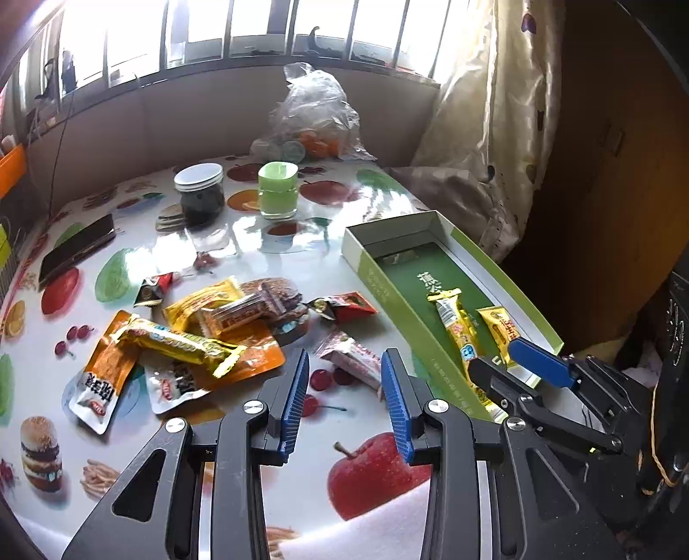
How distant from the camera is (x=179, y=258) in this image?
26.9 centimetres

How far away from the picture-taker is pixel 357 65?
0.472 m

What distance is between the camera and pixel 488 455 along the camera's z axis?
2.34 inches

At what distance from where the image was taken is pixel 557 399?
0.650 feet

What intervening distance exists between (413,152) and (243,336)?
73.7 cm

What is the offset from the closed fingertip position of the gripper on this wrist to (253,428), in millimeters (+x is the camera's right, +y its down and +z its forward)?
(-26, 6, -63)

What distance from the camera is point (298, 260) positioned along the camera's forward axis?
0.292 metres

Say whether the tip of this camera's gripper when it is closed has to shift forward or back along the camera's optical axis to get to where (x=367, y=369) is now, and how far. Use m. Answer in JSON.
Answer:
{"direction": "forward", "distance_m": 0.069}

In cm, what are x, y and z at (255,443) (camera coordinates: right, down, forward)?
(-2.4, 4.3, 6.2)

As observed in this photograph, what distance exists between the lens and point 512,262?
828 mm

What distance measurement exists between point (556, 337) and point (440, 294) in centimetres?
15.1

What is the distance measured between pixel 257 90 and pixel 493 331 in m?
0.616

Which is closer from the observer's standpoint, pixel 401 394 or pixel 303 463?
pixel 401 394

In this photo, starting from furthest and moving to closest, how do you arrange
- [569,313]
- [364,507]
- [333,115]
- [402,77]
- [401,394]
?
1. [569,313]
2. [402,77]
3. [333,115]
4. [364,507]
5. [401,394]

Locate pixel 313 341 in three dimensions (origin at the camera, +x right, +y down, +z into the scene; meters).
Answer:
(-0.025, 0.046, 0.228)

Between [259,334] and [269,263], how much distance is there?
9.2cm

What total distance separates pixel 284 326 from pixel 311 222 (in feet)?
0.546

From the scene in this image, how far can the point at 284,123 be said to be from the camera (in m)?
0.411

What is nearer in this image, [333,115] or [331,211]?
[331,211]

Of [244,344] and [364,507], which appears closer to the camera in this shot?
[364,507]

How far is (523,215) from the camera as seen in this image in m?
0.569

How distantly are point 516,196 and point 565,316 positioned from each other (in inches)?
19.72

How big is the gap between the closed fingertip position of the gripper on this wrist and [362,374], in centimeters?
7.8

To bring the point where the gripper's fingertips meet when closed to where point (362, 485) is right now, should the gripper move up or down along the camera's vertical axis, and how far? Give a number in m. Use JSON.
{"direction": "down", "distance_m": 0.107}

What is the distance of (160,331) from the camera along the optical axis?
0.179 meters

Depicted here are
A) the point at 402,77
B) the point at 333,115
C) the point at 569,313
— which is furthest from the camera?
the point at 569,313

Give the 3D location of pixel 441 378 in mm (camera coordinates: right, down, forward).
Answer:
(85, 76, 206)
